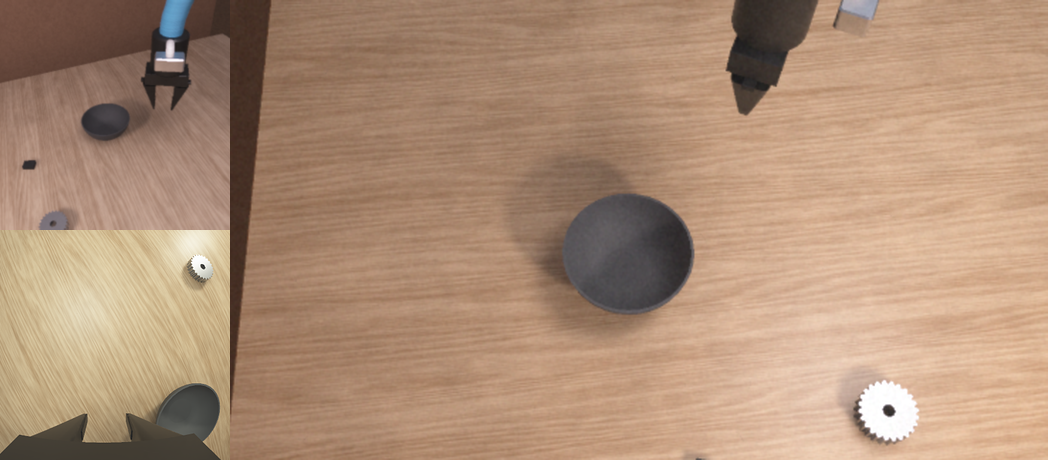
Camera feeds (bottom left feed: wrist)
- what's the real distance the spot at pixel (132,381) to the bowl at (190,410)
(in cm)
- They're about 14.5 cm apart.
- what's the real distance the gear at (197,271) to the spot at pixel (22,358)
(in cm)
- They're about 39.4 cm apart.
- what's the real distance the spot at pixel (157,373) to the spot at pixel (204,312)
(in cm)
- They're about 16.2 cm apart.
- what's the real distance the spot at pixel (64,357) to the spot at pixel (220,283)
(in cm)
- They're about 38.3 cm apart.
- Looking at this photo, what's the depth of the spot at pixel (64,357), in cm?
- That's 28.9 cm.
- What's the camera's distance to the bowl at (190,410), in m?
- Close to 0.305 m.
